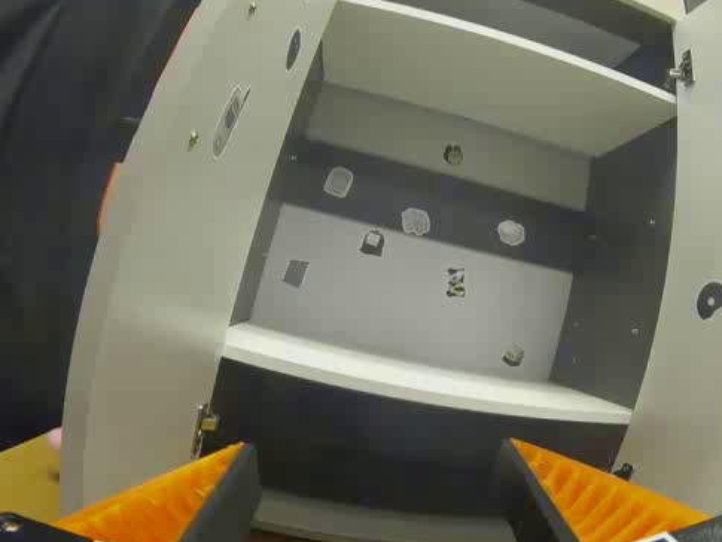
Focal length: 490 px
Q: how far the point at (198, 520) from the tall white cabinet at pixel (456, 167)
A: ~27.5 in
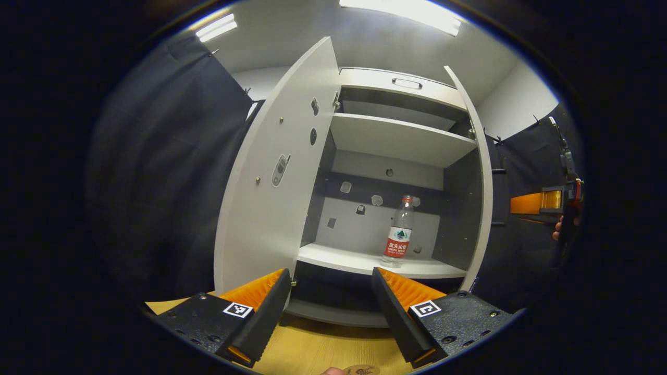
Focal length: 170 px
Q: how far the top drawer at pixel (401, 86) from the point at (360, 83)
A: ~5.5 in
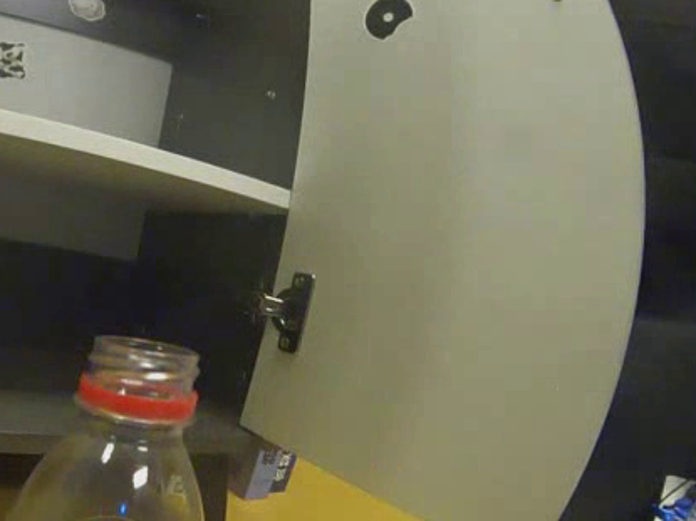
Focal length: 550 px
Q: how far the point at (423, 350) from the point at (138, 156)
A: ~8.8 in
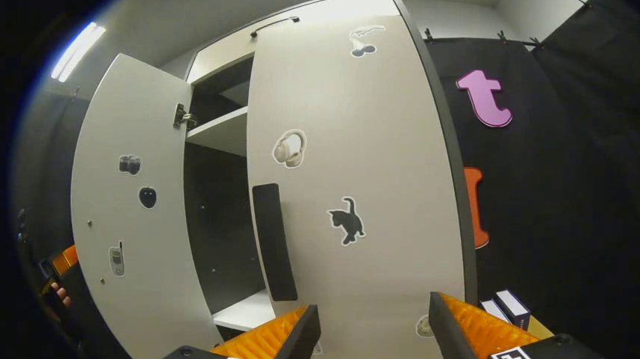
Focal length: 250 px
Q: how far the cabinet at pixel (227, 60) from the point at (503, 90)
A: ~34.3 in
